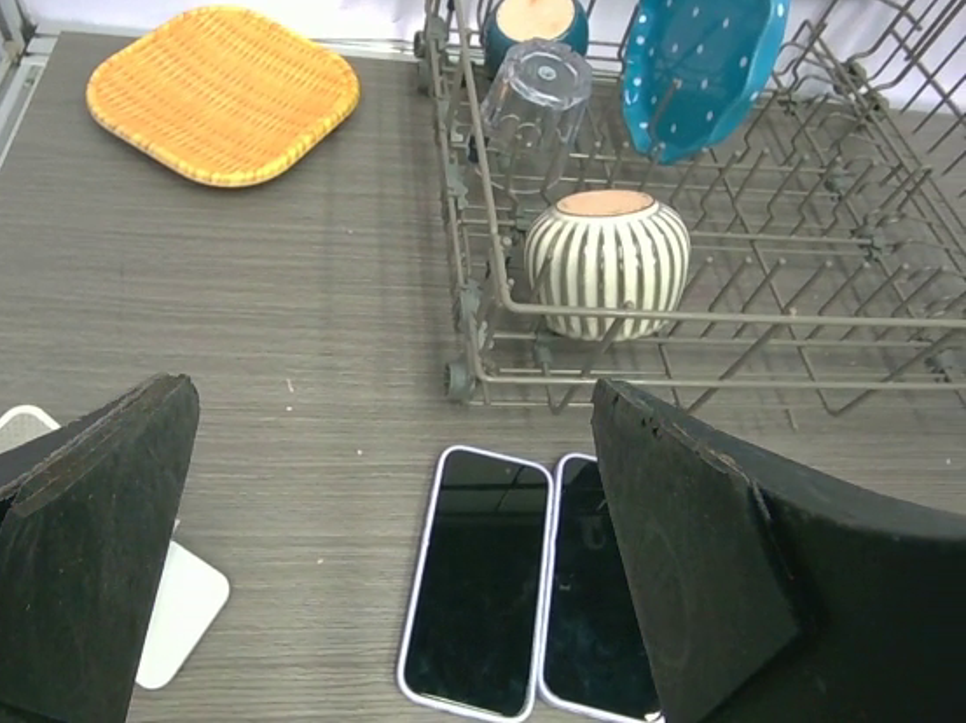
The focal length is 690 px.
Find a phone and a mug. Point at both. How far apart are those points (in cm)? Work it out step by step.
Phone: at (470, 634), depth ≈ 38.0 cm
Mug: at (537, 11), depth ≈ 54.4 cm
Difference in the image plane ≈ 42.3 cm
Depth difference = 54.4 - 38.0 = 16.4 cm
Total distance = √(difference in the image plane² + depth difference²) = √(42.3² + 16.4²) = 45.4 cm
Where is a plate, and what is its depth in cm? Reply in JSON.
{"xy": [711, 11], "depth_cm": 52.4}
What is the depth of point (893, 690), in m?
0.064
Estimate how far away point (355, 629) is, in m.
0.383
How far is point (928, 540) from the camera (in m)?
0.059
